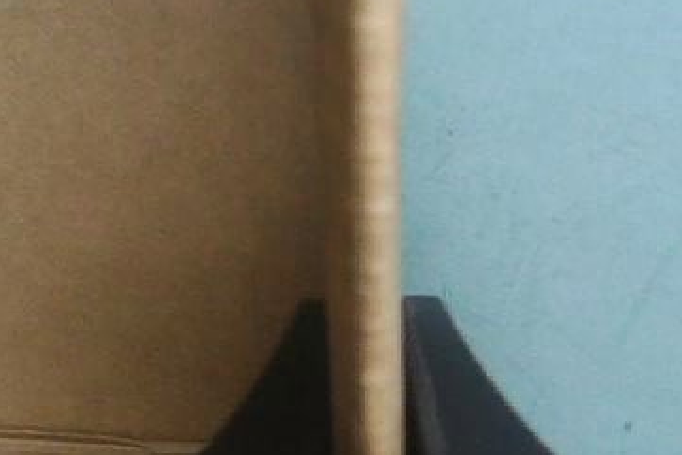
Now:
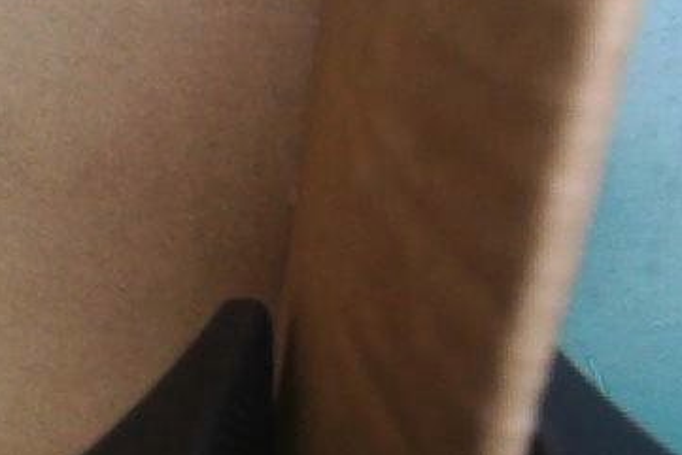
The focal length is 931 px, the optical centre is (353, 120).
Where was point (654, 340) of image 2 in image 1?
[476, 266]
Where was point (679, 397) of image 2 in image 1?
[484, 298]
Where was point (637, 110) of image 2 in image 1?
[483, 151]
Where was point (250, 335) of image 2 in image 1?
on the gripper
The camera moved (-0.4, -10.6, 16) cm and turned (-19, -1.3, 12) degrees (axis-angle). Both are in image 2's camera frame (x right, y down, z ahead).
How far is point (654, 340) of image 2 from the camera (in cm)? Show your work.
Match in image 1: (476, 266)
Lens distortion: small
Without the rotation = (476, 266) rotated by (19, 1.3, -12) degrees = (494, -75)
Parallax in y = -75 - 340 = -415 px
Pixels from centre = -75 - 120 = -195 px
Depth = (focal length × move down - pixels from centre × move ahead) / parallax = (931 × (-10.6) - (-195) × 16) / (-415) = (-9868.6 - (-3120)) / (-415) = -6748.6 / (-415) = 16.3 cm
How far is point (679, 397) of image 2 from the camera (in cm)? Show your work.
Match in image 1: (484, 298)
Lens distortion: small
Without the rotation = (484, 298) rotated by (19, 1.3, -12) degrees = (507, -45)
Parallax in y = -45 - 397 = -442 px
Pixels from centre = -45 - 120 = -165 px
Depth = (focal length × move down - pixels from centre × move ahead) / parallax = (931 × (-10.6) - (-165) × 16) / (-442) = (-9868.6 - (-2640)) / (-442) = -7228.6 / (-442) = 16.4 cm
